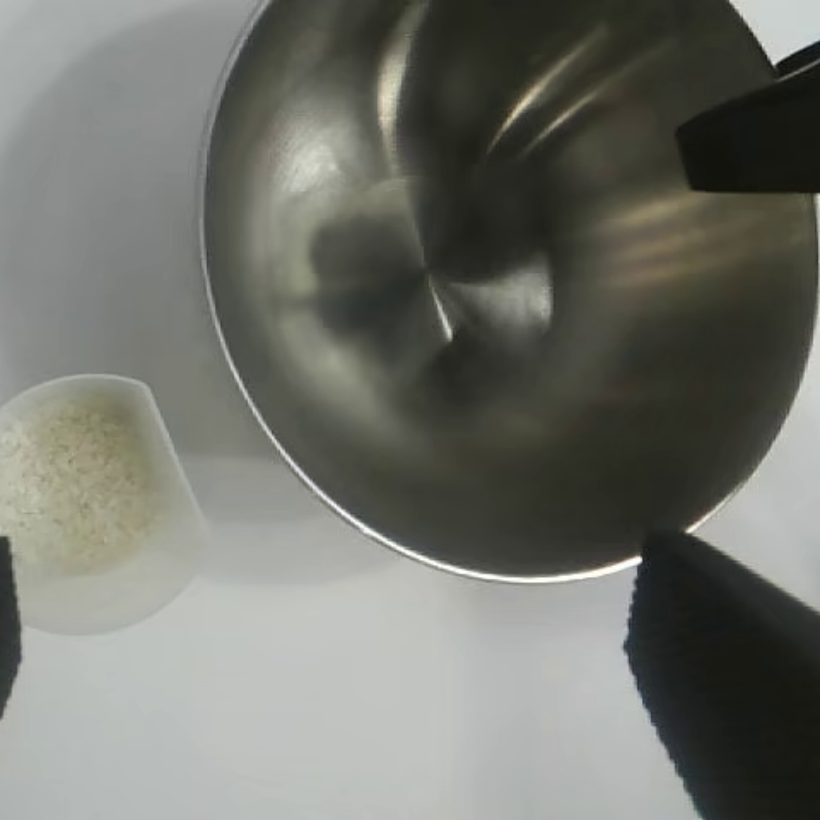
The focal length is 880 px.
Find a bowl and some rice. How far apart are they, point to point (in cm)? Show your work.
Bowl: at (127, 593), depth ~ 30.4 cm
Rice: at (70, 494), depth ~ 30.1 cm
Gap across the image ~ 3.9 cm
Depth gap = 30.4 - 30.1 = 0.3 cm
Distance = sqrt(gap across the image**2 + depth gap**2) = sqrt(3.9**2 + 0.3**2) = 3.9 cm
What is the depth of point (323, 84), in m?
0.312
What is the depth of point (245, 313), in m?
0.314
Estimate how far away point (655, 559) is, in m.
0.116
